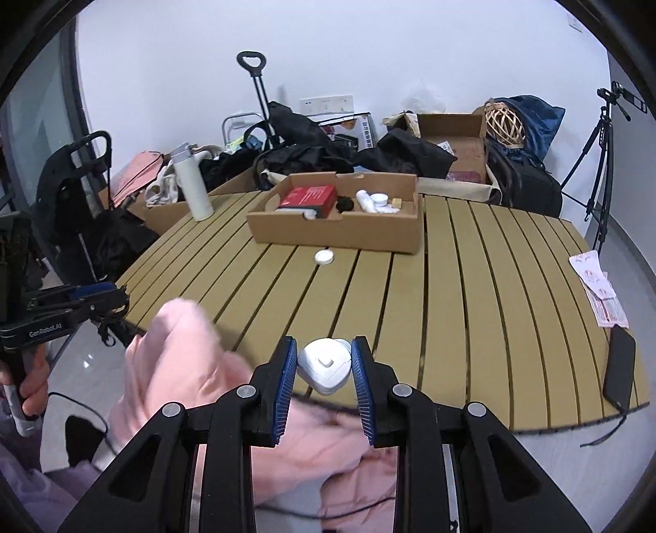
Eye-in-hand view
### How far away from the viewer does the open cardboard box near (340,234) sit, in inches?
Approx. 16.7 inches

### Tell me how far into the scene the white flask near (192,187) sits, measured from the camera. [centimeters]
Approx. 57.9 centimeters

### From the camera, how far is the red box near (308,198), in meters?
Approx. 0.536 meters

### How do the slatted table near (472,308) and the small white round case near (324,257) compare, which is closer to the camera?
The slatted table

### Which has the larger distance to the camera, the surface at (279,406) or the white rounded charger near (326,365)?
The white rounded charger near (326,365)

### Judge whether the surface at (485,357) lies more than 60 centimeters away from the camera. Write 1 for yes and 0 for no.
0

